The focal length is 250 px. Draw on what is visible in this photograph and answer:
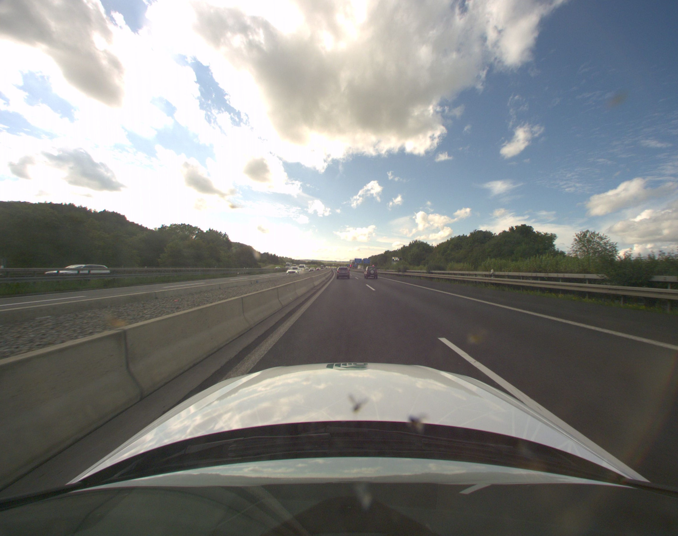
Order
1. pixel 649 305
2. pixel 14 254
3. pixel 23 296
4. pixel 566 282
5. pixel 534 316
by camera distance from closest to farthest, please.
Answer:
pixel 534 316, pixel 649 305, pixel 566 282, pixel 23 296, pixel 14 254

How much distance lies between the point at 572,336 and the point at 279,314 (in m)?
7.80

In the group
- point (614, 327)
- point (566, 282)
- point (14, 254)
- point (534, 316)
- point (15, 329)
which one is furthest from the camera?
point (14, 254)

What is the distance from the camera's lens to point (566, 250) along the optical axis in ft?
178

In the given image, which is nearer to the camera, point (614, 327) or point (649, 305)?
point (614, 327)

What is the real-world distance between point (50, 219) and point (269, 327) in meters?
49.4

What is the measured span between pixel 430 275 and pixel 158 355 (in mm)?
29244

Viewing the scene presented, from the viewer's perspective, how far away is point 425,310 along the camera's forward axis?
8885 millimetres

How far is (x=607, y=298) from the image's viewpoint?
39.1 feet

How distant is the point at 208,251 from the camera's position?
76.9 metres

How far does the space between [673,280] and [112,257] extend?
64164 mm

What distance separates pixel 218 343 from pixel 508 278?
17.2 meters

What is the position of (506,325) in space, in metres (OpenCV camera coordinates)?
(4.17, 1.49, 6.49)

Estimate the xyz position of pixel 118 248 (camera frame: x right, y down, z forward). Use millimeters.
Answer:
(-40952, -3186, 46167)

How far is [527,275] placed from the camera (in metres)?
14.6

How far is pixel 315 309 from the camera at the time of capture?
31.4ft

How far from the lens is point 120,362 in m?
2.96

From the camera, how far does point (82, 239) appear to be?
3922cm

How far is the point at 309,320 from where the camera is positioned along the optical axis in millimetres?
7444

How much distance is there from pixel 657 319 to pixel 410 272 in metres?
33.2

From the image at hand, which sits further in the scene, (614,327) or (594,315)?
(594,315)

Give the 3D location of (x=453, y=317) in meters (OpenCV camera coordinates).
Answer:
(3.30, 1.50, 7.65)

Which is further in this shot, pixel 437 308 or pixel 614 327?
pixel 437 308
